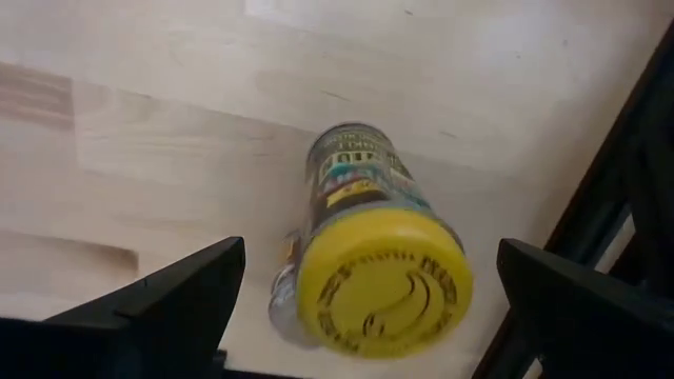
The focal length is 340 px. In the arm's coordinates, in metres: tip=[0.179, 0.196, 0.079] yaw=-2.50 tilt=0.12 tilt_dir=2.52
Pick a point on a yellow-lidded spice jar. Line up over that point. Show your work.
Yellow-lidded spice jar: at (358, 180)
Going straight down, the gripper lands at: (371, 248)
Gap right in the picture ~ -0.004 m
Gap up in the picture ~ 0.019 m
Picture right, in the arm's axes = (cos(yaw), sin(yaw)) = (cos(-2.50), sin(-2.50)) = (-0.801, -0.598)
Picture up, in the arm's axes = (-sin(yaw), cos(yaw)) = (0.598, -0.801)
Move = gap right * picture right + gap up * picture up = -0.004 * (-0.801, -0.598) + 0.019 * (0.598, -0.801) = (0.015, -0.013) m
Goal = tip + move = (0.179, 0.196) + (0.015, -0.013) = (0.194, 0.183) m
Length of the move = sqrt(0.015**2 + (-0.013)**2) = 0.01985 m
Lined up before the move (within 0.02 m)? 0.01985 < 0.02, so yes
